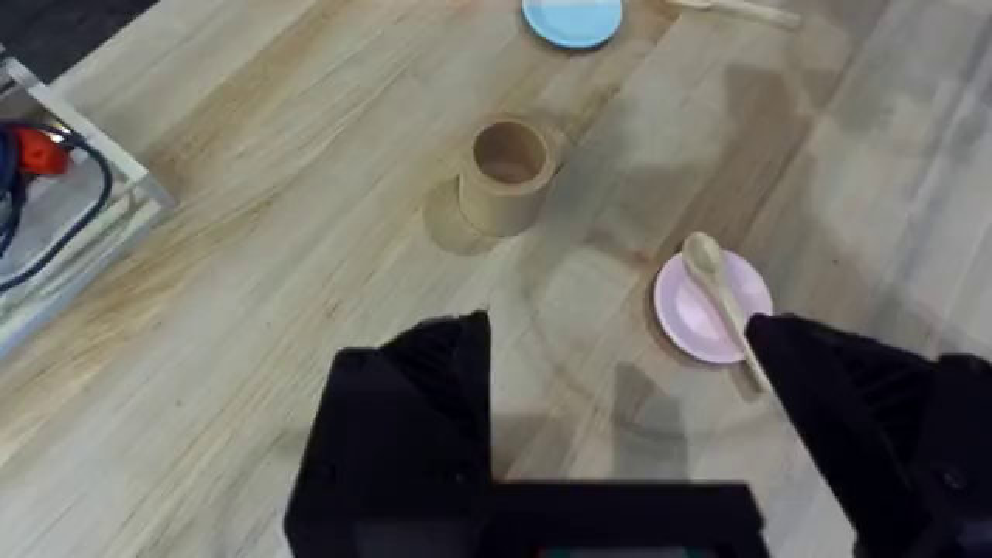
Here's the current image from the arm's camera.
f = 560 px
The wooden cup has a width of 0.055 m.
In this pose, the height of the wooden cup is 0.058 m.
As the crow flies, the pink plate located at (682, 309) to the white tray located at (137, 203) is 0.352 m.
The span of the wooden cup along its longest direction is 0.077 m.
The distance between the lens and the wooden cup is 0.372 m.
